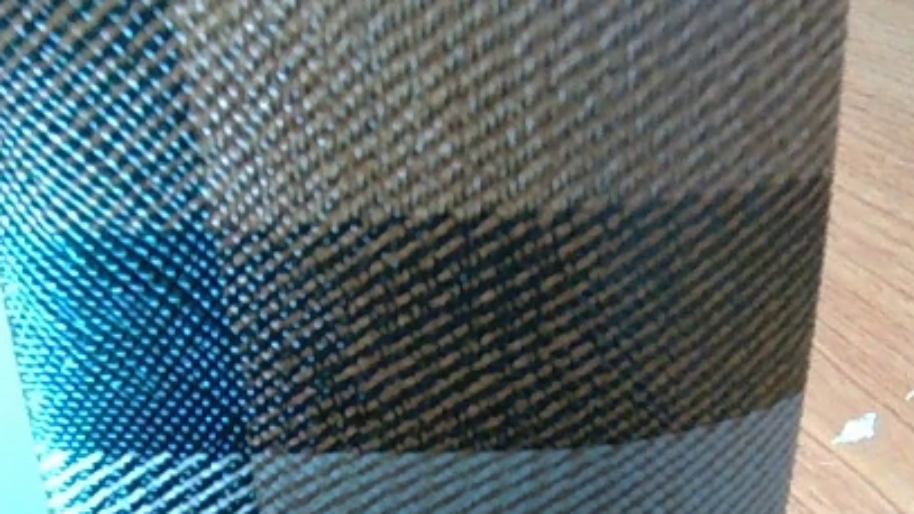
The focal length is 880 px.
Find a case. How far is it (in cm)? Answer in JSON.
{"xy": [427, 301], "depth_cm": 6.0}
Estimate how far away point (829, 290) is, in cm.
26.4
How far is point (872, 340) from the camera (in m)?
0.25
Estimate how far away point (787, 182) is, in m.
0.06
